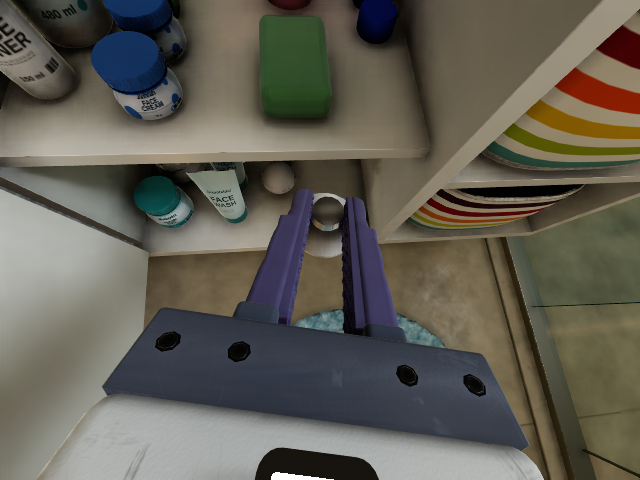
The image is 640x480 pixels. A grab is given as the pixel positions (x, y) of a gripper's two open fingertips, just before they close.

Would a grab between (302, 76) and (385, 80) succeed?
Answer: No

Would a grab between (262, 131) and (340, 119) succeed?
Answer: No

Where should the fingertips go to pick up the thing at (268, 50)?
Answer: [[252, 76], [336, 77]]

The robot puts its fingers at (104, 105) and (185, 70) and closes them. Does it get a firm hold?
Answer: Yes

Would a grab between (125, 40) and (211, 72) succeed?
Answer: No

